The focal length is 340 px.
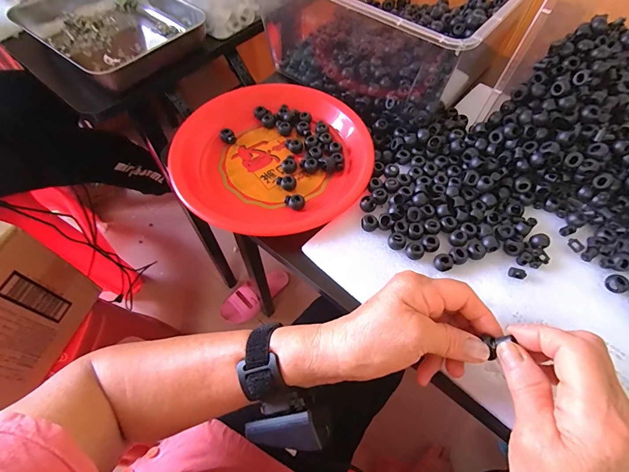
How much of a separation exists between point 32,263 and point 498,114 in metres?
0.660

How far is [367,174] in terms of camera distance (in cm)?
38.0

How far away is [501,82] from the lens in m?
0.363

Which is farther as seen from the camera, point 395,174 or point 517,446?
point 395,174

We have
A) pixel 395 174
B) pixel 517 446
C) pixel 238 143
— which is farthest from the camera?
pixel 238 143

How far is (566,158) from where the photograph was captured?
353 mm

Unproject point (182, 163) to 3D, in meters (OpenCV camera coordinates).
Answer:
(-0.153, -0.083, 0.391)

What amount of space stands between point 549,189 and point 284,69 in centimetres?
37.7

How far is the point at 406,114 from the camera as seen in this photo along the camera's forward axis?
0.403m

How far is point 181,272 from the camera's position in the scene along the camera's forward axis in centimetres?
114.9

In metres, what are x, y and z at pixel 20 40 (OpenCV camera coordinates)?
(-0.485, -0.323, 0.558)

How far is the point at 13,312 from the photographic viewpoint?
0.483 m

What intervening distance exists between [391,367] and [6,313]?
54.0 cm

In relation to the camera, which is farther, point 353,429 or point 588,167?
point 353,429

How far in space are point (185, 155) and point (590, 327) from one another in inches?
17.75

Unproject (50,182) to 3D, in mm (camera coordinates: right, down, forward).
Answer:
(-659, -134, 845)

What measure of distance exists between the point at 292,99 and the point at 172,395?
0.370m

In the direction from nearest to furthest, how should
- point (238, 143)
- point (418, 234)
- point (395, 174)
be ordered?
point (418, 234) → point (395, 174) → point (238, 143)

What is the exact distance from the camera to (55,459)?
21.5 cm

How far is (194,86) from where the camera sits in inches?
26.38

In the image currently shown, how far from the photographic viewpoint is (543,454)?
0.190m

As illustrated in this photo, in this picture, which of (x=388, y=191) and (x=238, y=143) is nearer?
(x=388, y=191)

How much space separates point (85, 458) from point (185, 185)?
0.255m
